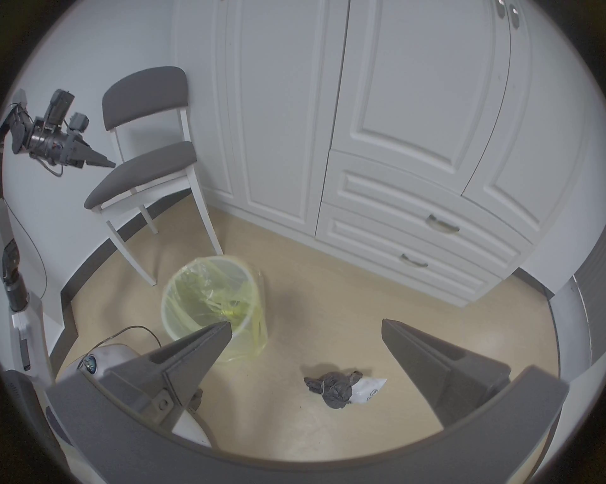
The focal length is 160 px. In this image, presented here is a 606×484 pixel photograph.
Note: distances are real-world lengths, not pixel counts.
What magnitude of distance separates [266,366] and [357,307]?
38.0 cm

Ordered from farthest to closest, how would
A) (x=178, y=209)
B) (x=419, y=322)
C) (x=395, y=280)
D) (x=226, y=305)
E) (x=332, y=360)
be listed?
(x=178, y=209) → (x=395, y=280) → (x=419, y=322) → (x=332, y=360) → (x=226, y=305)

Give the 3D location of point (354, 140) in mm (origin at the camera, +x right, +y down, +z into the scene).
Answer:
(140, -274, 390)

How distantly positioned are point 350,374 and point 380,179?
1.944 feet

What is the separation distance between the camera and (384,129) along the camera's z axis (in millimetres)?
339

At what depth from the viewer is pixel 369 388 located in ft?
1.080

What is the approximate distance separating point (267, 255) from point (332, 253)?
291mm

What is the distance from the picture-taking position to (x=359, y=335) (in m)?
0.504

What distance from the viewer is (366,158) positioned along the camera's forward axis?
40.8 centimetres

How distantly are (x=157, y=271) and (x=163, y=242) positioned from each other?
0.195m

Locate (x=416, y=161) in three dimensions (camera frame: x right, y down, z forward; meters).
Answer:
(0.296, -0.211, 0.347)

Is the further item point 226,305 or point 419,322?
point 419,322

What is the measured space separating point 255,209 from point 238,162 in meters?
0.229

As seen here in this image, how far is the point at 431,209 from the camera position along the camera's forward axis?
1.315 feet

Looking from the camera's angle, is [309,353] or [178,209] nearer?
[309,353]

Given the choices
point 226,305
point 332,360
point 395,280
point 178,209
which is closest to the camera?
point 226,305

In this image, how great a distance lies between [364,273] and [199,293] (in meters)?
0.632

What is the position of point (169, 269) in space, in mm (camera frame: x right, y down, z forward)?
(-602, 124, 610)

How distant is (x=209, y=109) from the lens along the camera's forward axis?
48.5 cm

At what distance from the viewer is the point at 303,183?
21.94 inches

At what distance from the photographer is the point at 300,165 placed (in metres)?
0.513

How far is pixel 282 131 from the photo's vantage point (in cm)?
45.8

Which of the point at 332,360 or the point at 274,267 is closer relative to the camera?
the point at 332,360
